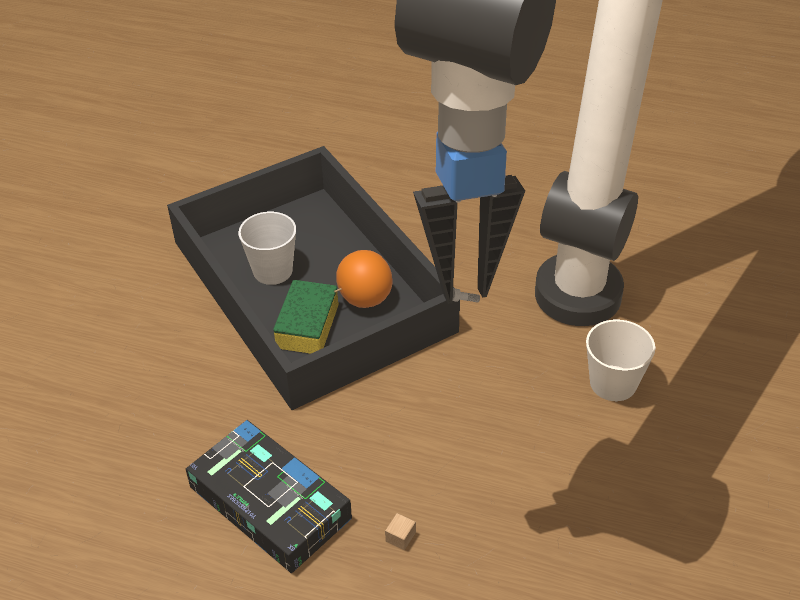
nearer the camera, the sponge @ [306, 316] or the spot at [29, 168]: sponge @ [306, 316]
nearer the camera, the cup @ [618, 352] or the spot at [701, 114]: cup @ [618, 352]
nearest to cam (the spot at [336, 78]|the block @ [400, 531]): block @ [400, 531]
depth at the spot at [301, 352] (feet): 4.9
viewer distance to the spot at [660, 34] (feet): 6.7
depth at the spot at [479, 274] (feet): 3.5
